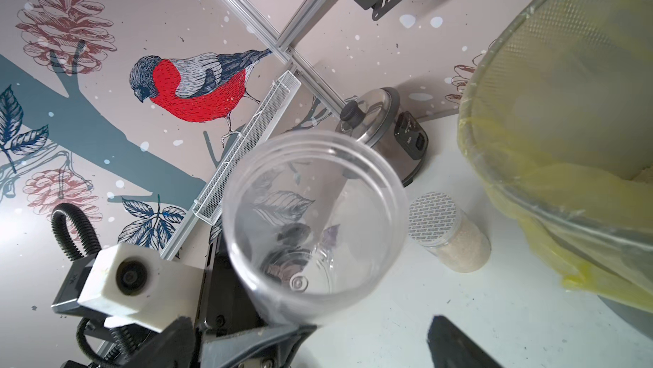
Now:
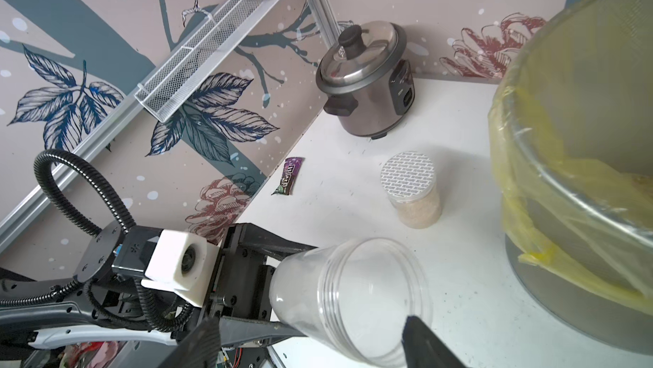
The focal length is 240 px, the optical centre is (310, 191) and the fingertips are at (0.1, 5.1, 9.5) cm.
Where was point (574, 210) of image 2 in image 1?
[546, 221]
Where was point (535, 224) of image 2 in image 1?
[560, 244]
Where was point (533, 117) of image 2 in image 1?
[494, 140]
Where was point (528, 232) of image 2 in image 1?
[556, 253]
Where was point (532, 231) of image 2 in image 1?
[560, 252]
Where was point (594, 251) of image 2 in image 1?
[599, 262]
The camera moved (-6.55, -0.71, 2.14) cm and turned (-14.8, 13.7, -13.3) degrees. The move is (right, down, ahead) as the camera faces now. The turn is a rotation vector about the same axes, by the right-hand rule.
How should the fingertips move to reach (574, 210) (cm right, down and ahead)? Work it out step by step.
Same point in image 1: (546, 221)
Lens distortion: small
Without the rotation = (546, 221) rotated by (14.8, -13.7, 13.3) degrees = (446, 197)
Disparity in x = 446 − 574 = -128 px
Pixels from centre = 446 − 310 = 136 px
Depth = (focal length × move right − pixels from centre × move ahead) ÷ disparity = (240 × (-6.55) − 136 × 2.14) ÷ (-128) = (-1572 − 291.04) ÷ (-128) = -1863.04 ÷ (-128) = 14.6 cm
Right of the camera = (x − centre x) × depth ÷ focal length = (574 − 310) × 14.6 ÷ 240 = 16.1 cm
Down from the camera = (y − centre y) × depth ÷ focal length = (210 − 191) × 14.6 ÷ 240 = 1.2 cm
Offset = (right, down, depth) − fingertips = (16.1, 1.2, 14.6) − (0.1, 5.1, 9.5) = (16.0, -3.9, 5.1) cm
Would closing now pinch that exact spot? no
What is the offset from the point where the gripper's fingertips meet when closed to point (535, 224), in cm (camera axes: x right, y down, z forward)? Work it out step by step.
Same point in image 1: (560, 244)
Lens distortion: small
Without the rotation = (560, 244) rotated by (14.8, -13.7, 13.3) degrees = (448, 216)
Disparity in x = 448 − 535 = -87 px
Pixels from centre = 448 − 310 = 138 px
Depth = (focal length × move right − pixels from centre × move ahead) ÷ disparity = (240 × (-6.55) − 138 × 2.14) ÷ (-87) = (-1572 − 295.32) ÷ (-87) = -1867.32 ÷ (-87) = 21.5 cm
Right of the camera ≈ 20.3 cm
Down from the camera ≈ 2.8 cm
Offset = (right, down, depth) − fingertips = (20.3, 2.8, 21.5) − (0.1, 5.1, 9.5) = (20.2, -2.3, 12.0) cm
Would closing now pinch that exact spot? no
